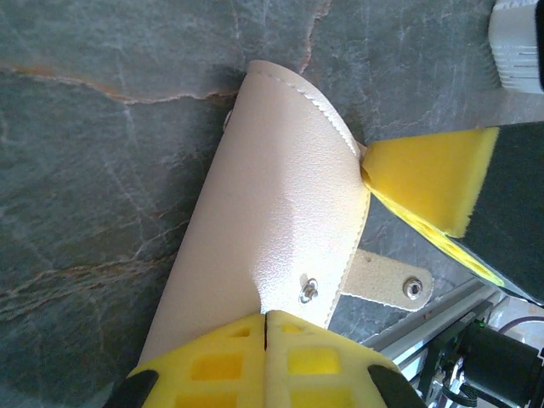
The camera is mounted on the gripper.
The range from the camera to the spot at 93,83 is 6.7 centimetres.
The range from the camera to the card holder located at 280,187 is 8.7 centimetres.
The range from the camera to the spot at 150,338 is 8.6 centimetres.
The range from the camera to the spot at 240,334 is 7.7 centimetres.
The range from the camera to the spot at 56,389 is 7.8 centimetres.
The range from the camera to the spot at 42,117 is 6.3 centimetres.
